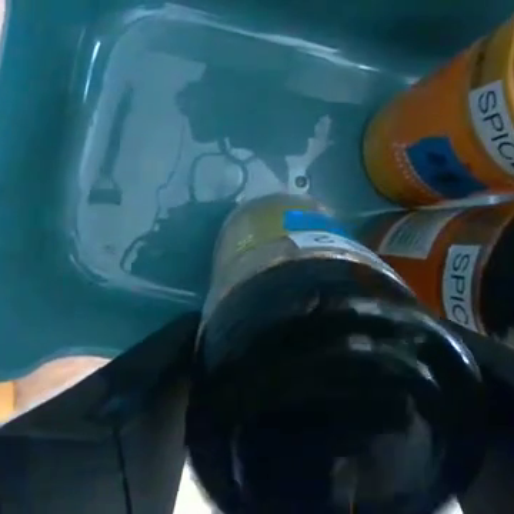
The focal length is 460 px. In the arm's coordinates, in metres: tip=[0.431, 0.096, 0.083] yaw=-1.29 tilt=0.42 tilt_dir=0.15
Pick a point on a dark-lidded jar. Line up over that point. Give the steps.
Dark-lidded jar: pixel (334, 409)
Going straight down, the gripper lands at: (301, 338)
Offset right in the picture ≈ -0.002 m
Offset up in the picture ≈ -0.005 m
Picture right, in the arm's axes = (cos(yaw), sin(yaw)) = (cos(-1.29), sin(-1.29)) = (0.277, -0.961)
Picture up, in the arm's axes = (-sin(yaw), cos(yaw)) = (0.961, 0.277)
Move = offset right × picture right + offset up × picture up = -0.002 × (0.277, -0.961) + (-0.005) × (0.961, 0.277) = (-0.005, 0.001) m
Goal = tip + move = (0.431, 0.096) + (-0.005, 0.001) = (0.426, 0.097) m
Distance to move = √((-0.005)² + 0.001²) = 0.005 m
Lined up before the move (within 0.02 m)? 0.005 < 0.02, so yes
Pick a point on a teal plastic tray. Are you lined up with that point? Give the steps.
Teal plastic tray: pixel (186, 106)
Going straight down, the gripper lands at: (301, 338)
Offset right in the picture ≈ -0.034 m
Offset up in the picture ≈ 0.082 m
Picture right, in the arm's axes = (cos(yaw), sin(yaw)) = (cos(-1.29), sin(-1.29)) = (0.277, -0.961)
Picture up, in the arm's axes = (-sin(yaw), cos(yaw)) = (0.961, 0.277)
Move = offset right × picture right + offset up × picture up = -0.034 × (0.277, -0.961) + 0.082 × (0.961, 0.277) = (0.069, 0.055) m
Goal = tip + move = (0.431, 0.096) + (0.069, 0.055) = (0.500, 0.151) m
Distance to move = √(0.069² + 0.055²) = 0.088 m
Lined up (within 0.02 m)? 0.088 ≥ 0.02, so no
